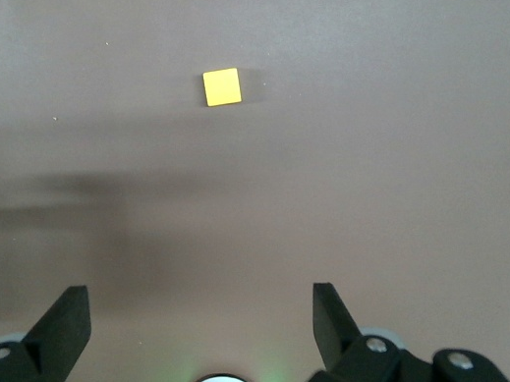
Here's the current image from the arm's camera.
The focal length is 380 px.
Guess how far the yellow block at (x=222, y=90) is from the lens. Measure in m. Reply in plain English. 0.562m.
Compute the lateral displacement of the yellow block at (x=222, y=90) from the center of the fingertips. Measure in m. Reply in plain English. 0.009m to the right, more or less.
wrist cam: the yellow block at (x=222, y=90) above or below the jaws' center line, how far
Measure in m. Reply in plain English. Go 0.103m up.
